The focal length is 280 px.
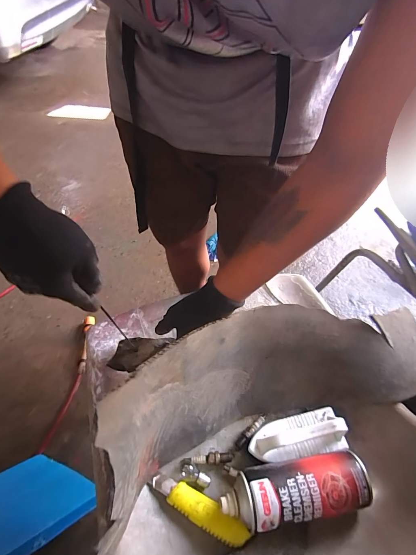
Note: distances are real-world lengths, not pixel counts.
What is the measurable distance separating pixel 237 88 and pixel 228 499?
20.36 inches

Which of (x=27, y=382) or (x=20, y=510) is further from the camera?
(x=27, y=382)

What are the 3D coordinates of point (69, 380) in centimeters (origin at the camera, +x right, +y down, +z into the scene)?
(-42.7, 31.6, 87.9)

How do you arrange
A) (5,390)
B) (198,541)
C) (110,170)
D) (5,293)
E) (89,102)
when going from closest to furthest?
(198,541) → (5,390) → (5,293) → (110,170) → (89,102)

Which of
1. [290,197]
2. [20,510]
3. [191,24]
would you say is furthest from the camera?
[20,510]

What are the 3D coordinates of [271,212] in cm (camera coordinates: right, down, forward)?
(7.4, -7.5, 32.9)

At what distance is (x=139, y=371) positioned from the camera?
301 mm

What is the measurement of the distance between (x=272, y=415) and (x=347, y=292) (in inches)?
33.28

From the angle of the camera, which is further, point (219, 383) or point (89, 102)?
point (89, 102)

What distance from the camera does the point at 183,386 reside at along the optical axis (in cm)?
37.5

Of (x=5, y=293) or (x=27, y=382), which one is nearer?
(x=27, y=382)

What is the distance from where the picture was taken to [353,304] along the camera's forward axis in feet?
3.700

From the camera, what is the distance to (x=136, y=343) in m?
0.464

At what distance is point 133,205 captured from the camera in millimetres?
1368

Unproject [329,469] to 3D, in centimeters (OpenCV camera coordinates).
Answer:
(15.7, 24.8, 37.1)

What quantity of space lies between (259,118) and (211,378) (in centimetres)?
37.5

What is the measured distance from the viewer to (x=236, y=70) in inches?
13.69

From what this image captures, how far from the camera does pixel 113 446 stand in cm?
27.3

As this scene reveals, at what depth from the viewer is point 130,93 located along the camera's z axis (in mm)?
405

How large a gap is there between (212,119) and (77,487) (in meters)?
0.805

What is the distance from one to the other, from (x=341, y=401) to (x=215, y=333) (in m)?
0.245

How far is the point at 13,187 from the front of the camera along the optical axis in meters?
0.250

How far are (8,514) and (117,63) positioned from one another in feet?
2.683
